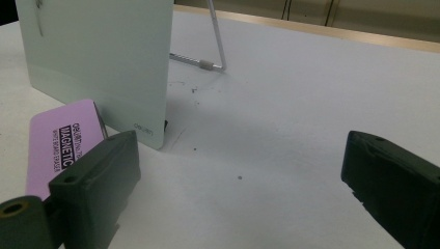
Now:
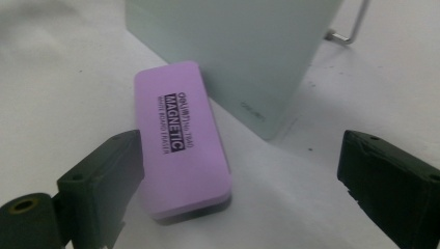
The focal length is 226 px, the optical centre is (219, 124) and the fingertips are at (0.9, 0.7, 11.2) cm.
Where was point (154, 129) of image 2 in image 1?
[47, 155]
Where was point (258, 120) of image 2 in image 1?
[149, 135]
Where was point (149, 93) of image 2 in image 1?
[45, 129]
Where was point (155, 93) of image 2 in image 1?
[50, 128]
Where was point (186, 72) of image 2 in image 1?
[81, 107]
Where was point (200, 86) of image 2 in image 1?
[94, 116]
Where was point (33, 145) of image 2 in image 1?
out of view
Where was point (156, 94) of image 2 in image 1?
[51, 129]
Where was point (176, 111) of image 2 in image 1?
[69, 138]
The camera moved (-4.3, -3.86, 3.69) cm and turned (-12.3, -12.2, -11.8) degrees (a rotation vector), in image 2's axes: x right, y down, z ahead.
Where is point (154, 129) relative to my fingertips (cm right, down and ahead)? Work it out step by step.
In image 1: (47, 155)
Lens distortion: small
Without the rotation = (47, 155) rotated by (12.3, 12.2, 11.8) degrees = (114, 78)
Shift in y = 78 - 129 = -51 px
Pixels from centre = 78 - 124 = -46 px
Depth = (focal length * move down - pixels from centre * move ahead) / shift = (226 * (-3.86) - (-46) * 3.69) / (-51) = (-872.36 - (-169.74)) / (-51) = -702.62 / (-51) = 13.8 cm
Right of the camera = (x - centre x) * depth / focal length = (154 - 219) * 13.8 / 226 = -4.0 cm
Down from the camera = (y - centre y) * depth / focal length = (129 - 124) * 13.8 / 226 = 0.3 cm
Offset = (right, down, depth) - fingertips = (-4.0, 0.3, 13.8) - (0.9, 0.7, 11.2) = (-4.9, -0.4, 2.6) cm
Would closing now pinch that exact spot? no
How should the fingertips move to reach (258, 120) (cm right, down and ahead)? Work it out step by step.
In image 1: (149, 135)
Lens distortion: small
Without the rotation = (149, 135) rotated by (12.3, 12.2, 11.8) degrees = (202, 77)
Shift in x = 202 - 258 = -56 px
Pixels from centre = 202 - 219 = -17 px
Depth = (focal length * move right - pixels from centre * move ahead) / shift = (226 * (-4.3) - (-17) * 3.69) / (-56) = (-971.8 - (-62.73)) / (-56) = -909.07 / (-56) = 16.2 cm
Right of the camera = (x - centre x) * depth / focal length = (258 - 219) * 16.2 / 226 = 2.8 cm
Down from the camera = (y - centre y) * depth / focal length = (120 - 124) * 16.2 / 226 = -0.3 cm
Offset = (right, down, depth) - fingertips = (2.8, -0.3, 16.2) - (0.9, 0.7, 11.2) = (1.9, -1.0, 5.0) cm
Would closing now pinch that exact spot? no
